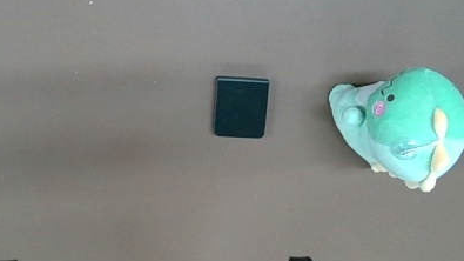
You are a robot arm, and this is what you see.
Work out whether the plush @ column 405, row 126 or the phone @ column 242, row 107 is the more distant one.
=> My answer is the phone.
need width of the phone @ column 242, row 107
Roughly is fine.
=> About 7 cm across.
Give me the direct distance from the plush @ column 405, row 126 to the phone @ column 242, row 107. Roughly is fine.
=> ~22 cm
